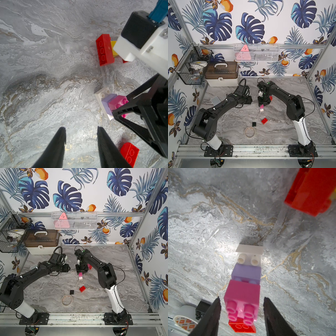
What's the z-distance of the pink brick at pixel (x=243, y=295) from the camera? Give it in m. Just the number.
0.082
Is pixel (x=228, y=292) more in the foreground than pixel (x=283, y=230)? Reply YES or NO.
YES.
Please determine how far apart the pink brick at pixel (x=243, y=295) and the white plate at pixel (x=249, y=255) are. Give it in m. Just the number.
0.041
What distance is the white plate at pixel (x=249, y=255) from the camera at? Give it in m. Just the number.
0.107
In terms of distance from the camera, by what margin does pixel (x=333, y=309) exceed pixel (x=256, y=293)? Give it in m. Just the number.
0.073
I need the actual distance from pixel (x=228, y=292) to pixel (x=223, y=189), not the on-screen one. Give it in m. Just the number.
0.097
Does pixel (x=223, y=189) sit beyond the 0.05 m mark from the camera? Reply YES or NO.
YES.
